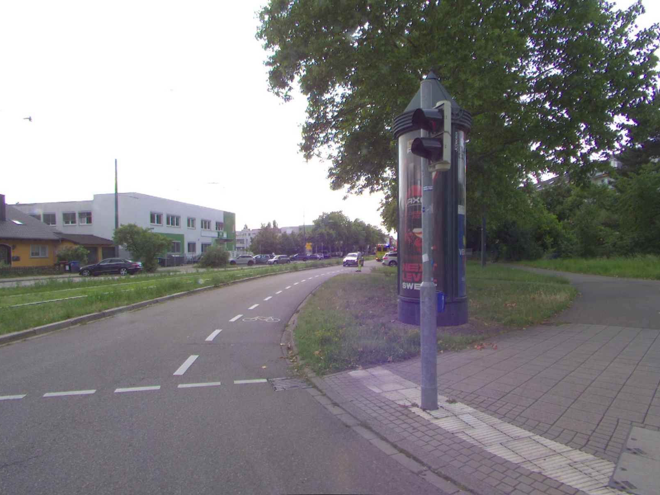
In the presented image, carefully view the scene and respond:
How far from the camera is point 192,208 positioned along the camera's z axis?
213 feet

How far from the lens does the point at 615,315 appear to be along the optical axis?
10.2 meters

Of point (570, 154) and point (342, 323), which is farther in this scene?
point (570, 154)

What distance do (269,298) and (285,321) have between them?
4304mm

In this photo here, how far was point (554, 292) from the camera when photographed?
1428cm

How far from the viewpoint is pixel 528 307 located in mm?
11205

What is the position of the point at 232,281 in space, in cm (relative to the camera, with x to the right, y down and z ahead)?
(-470, 156, 1946)

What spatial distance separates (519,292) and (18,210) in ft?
175

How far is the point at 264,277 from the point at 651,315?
1795 centimetres

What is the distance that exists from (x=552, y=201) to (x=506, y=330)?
210ft

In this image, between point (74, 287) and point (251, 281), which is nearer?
point (74, 287)

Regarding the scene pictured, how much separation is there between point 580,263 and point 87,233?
55832 mm

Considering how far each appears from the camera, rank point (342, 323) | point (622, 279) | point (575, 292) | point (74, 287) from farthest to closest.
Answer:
point (622, 279)
point (74, 287)
point (575, 292)
point (342, 323)

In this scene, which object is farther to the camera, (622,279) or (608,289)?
(622,279)

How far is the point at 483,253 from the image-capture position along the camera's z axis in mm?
32992

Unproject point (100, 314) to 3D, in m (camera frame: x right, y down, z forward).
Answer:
(-5.33, 1.49, 9.31)

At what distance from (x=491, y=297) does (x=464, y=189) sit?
568cm

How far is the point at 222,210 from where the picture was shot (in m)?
74.8

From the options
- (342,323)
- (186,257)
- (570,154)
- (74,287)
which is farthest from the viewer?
(186,257)

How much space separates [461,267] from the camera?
28.2ft

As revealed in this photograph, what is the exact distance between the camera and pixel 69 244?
38.8 metres

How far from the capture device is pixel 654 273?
2020 cm

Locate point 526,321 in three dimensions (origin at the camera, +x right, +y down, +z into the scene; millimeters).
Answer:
(4510, 1628, 9326)
